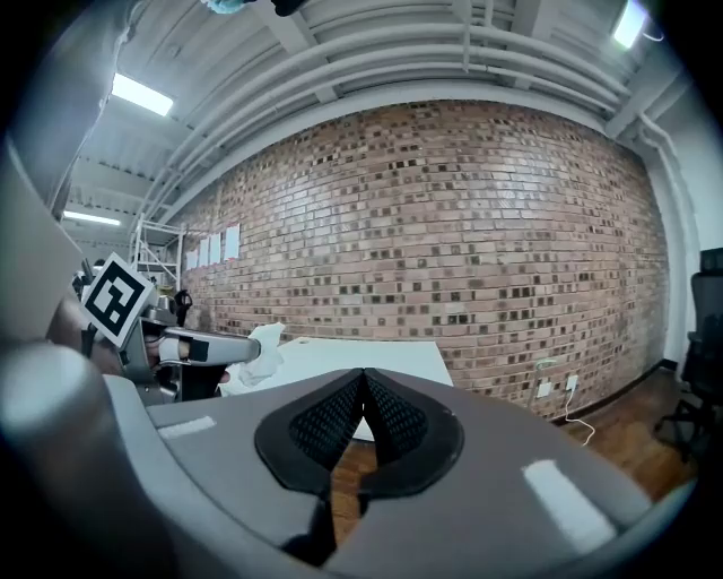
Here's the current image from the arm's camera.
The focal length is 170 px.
Depth reading at pixel (337, 270)? Answer: 974 millimetres
is pixel (407, 366) further away than 200 millimetres from cam Answer: yes
is pixel (295, 192) nearer to camera compared to pixel (385, 248) Answer: no
what depth is pixel (498, 325) at Answer: 742 millimetres
From where this photo was taken, how far away is pixel (389, 175)? Answer: 903 millimetres
What's the 3D distance pixel (295, 192) to pixel (498, 325)? Answer: 1503 millimetres
depth of pixel (338, 296) Answer: 969 millimetres
